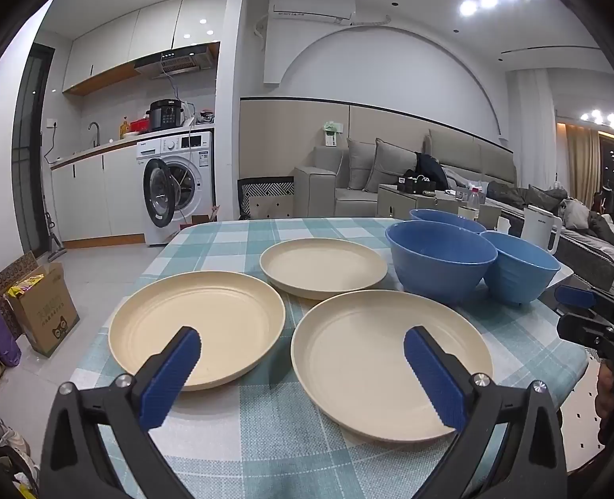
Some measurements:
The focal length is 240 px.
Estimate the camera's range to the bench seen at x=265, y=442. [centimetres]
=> 13.1 centimetres.
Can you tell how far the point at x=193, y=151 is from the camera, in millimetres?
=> It's roughly 1480 millimetres from the lens.
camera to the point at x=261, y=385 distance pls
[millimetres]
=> The depth is 183 millimetres.
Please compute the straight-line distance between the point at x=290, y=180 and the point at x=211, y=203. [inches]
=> It's about 33.0 inches.
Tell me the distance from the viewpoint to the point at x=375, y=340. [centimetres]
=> I'd say 23.3 centimetres.
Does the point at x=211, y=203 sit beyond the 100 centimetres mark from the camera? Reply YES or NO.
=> YES
